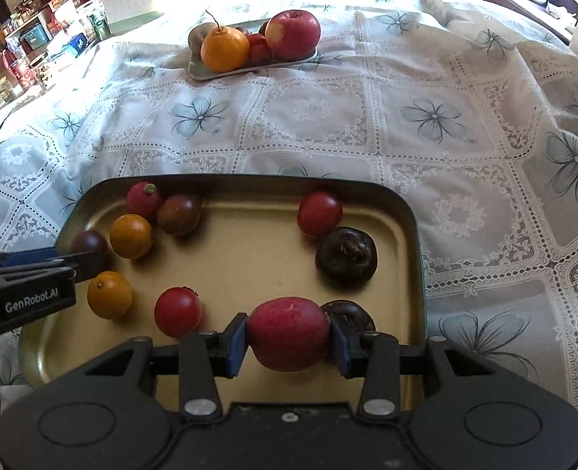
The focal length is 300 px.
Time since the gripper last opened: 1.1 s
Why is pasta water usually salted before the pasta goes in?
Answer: Salting the water seasons the pasta as it cooks.
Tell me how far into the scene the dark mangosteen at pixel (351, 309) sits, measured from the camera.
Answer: About 18.7cm.
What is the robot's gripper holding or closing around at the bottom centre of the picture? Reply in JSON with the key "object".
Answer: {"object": "round red fruit"}
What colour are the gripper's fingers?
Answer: Black
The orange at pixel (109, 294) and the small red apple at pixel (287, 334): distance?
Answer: Close to 15.8cm.
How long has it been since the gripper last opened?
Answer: 1.1 s
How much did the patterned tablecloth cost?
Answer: The photo can't tell us what the tablecloth cost.
